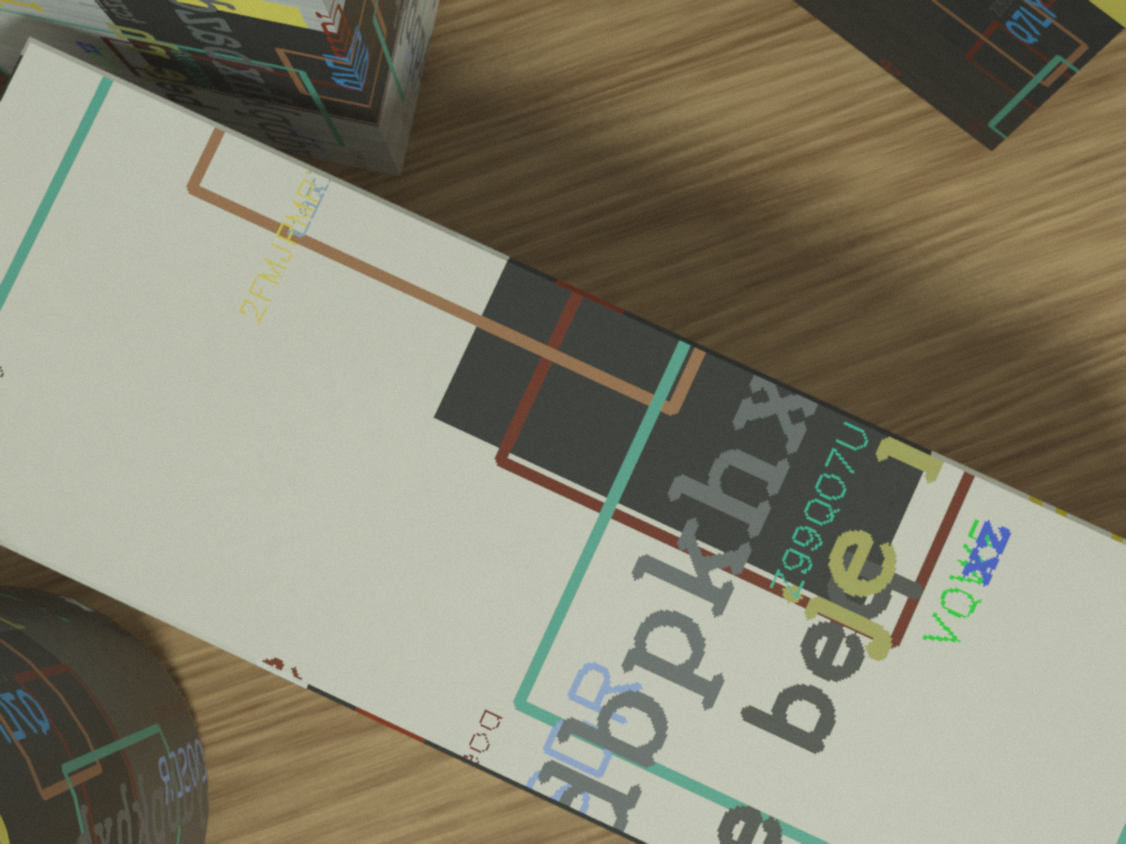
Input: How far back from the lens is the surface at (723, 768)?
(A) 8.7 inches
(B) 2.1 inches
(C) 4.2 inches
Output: (A) 8.7 inches
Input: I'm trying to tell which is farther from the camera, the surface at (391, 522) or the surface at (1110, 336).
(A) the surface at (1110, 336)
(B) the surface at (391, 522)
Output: (A) the surface at (1110, 336)
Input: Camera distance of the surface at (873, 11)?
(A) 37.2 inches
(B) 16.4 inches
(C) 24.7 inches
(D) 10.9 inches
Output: (D) 10.9 inches
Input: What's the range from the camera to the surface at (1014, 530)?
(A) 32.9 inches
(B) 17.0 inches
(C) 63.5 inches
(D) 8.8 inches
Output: (D) 8.8 inches
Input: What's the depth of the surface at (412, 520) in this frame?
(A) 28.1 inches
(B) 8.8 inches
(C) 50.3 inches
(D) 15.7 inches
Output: (B) 8.8 inches
